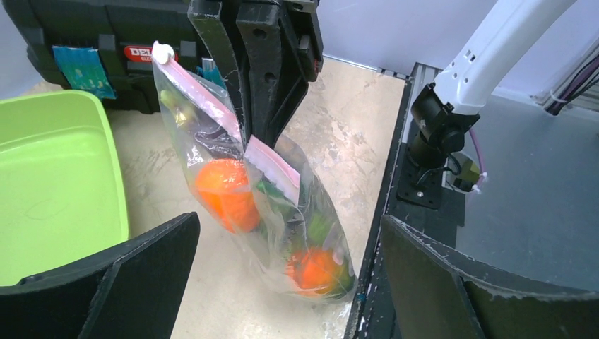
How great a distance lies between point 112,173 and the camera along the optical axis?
491 millimetres

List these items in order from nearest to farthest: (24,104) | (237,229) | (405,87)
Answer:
(237,229) < (24,104) < (405,87)

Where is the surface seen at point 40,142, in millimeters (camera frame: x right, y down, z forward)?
(-450, -49, 516)

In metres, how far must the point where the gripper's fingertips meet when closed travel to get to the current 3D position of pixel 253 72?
0.102

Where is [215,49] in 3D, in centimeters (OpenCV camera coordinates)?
(-5.5, -7.6, 18.9)

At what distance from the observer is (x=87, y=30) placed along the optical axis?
44.0 centimetres

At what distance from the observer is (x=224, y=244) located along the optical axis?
1.452 feet

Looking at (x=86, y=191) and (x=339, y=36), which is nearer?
(x=86, y=191)

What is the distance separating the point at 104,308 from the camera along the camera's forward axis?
0.253ft

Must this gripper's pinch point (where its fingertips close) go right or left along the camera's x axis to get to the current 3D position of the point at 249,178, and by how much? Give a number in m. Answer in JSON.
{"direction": "left", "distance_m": 0.032}

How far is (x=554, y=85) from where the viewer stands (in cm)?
64.6

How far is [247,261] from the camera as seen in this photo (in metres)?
0.430

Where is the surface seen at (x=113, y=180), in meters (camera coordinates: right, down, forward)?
(-0.304, 0.015, 0.484)

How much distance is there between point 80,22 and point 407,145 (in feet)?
1.832

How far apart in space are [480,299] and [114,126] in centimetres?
63.3

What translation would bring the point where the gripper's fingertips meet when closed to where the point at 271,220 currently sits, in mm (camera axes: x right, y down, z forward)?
(-18, 15, 95)

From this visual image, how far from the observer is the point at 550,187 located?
21.11 inches

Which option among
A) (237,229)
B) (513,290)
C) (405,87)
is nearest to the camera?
(513,290)

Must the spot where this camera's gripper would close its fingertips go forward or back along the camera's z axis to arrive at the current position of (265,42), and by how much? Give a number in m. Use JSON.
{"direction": "forward", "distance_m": 0.026}

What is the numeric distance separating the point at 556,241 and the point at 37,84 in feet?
3.259

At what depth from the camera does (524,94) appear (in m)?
0.681

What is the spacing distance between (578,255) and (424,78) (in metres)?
0.445

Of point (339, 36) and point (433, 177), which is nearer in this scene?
point (433, 177)

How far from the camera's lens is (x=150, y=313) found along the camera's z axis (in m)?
0.100

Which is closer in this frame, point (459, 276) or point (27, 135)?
point (459, 276)

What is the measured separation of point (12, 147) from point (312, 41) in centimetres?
57.4
